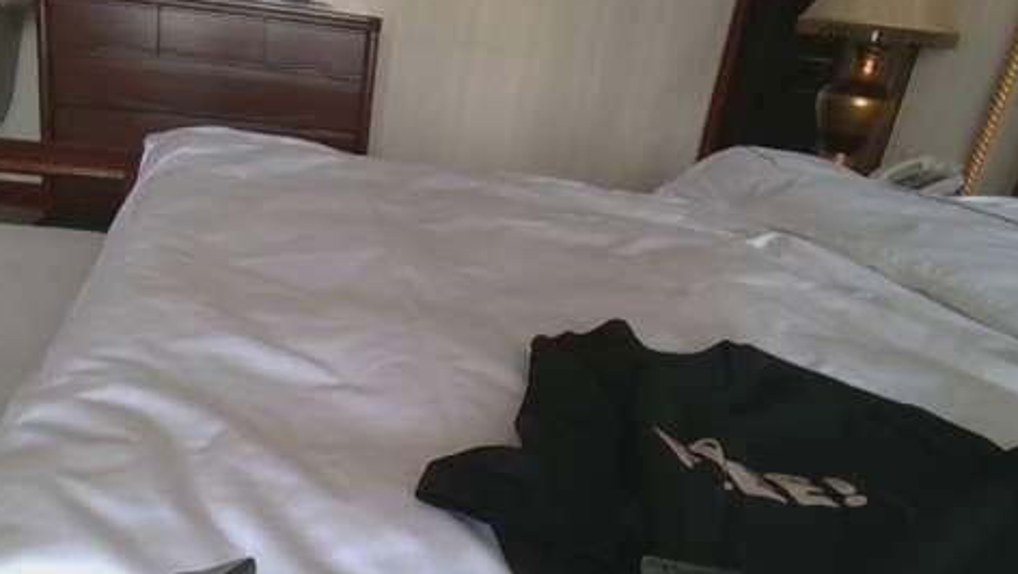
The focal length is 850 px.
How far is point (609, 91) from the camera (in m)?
3.683
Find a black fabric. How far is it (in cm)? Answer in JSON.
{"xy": [719, 456], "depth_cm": 59.9}
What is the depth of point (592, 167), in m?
3.808
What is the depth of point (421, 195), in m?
1.348
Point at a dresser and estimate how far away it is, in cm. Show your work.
Position in the image: (139, 57)
Endpoints: (41, 59), (373, 79)
Size in the image = √((373 - 41)² + (79 - 59)²) = 333 px
Actual size ≈ 113.2 cm
Distance from the camera = focal length × actual size / size in the image = 850 × 113.2 / 333 = 288.9 cm
